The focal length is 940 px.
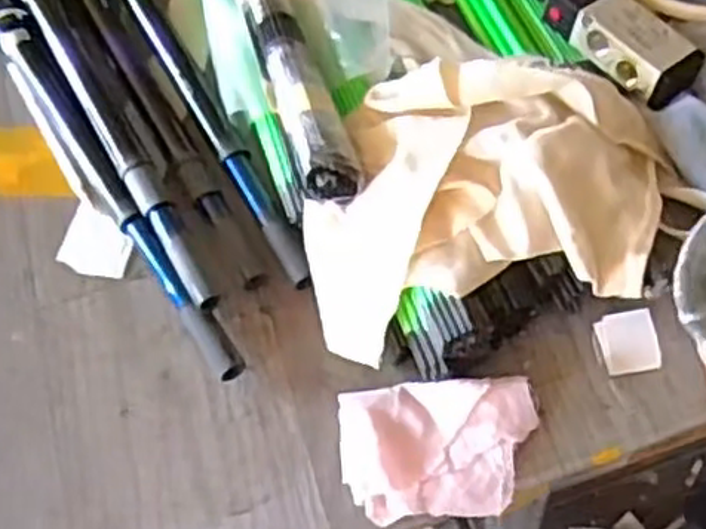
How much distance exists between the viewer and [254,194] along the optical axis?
561 millimetres

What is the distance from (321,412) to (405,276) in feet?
0.28

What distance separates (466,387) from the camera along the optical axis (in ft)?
1.59

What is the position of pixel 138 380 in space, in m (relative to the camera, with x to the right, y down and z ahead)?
(-0.113, 0.062, 0.532)

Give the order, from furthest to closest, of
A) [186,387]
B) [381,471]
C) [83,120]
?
1. [83,120]
2. [186,387]
3. [381,471]

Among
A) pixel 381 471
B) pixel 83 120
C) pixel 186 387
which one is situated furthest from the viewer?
pixel 83 120

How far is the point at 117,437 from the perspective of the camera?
520 millimetres

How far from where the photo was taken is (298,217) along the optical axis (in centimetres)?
53.9

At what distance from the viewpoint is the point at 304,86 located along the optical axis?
525 millimetres

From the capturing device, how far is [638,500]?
1217mm

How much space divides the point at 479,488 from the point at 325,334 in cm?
11.8

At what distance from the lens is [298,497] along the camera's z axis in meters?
0.49

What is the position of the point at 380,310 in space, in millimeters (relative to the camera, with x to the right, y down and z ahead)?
(16, 24, 504)

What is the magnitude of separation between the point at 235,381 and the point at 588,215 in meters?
0.21

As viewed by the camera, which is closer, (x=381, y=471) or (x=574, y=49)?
(x=381, y=471)

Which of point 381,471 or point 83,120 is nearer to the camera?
point 381,471

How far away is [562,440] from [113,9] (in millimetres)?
401

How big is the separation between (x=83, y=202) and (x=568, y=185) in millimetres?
286

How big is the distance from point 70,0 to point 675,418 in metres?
0.46

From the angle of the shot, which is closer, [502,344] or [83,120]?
[502,344]

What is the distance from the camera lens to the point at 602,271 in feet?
1.60

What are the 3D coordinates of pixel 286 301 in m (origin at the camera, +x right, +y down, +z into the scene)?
(-0.035, 0.020, 0.535)

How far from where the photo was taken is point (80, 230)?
0.57 meters
